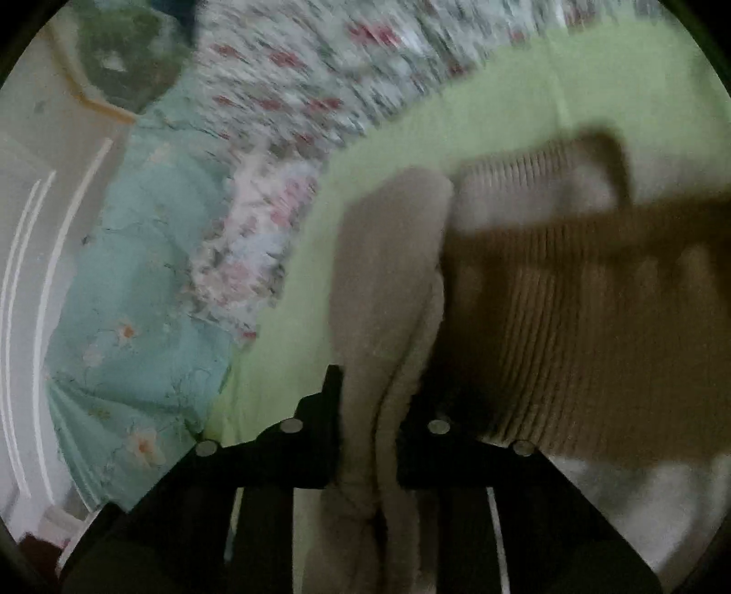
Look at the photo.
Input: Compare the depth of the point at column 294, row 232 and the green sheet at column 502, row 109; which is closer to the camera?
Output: The green sheet at column 502, row 109
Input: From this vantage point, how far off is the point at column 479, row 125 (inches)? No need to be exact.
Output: ~7 in
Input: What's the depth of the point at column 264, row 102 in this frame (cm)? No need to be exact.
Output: ~33 cm
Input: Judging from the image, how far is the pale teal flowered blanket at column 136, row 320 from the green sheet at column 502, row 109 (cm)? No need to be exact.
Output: ~68 cm
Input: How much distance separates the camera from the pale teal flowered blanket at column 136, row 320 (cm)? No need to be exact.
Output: ~45 cm
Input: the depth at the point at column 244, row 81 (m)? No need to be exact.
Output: ~0.28 m
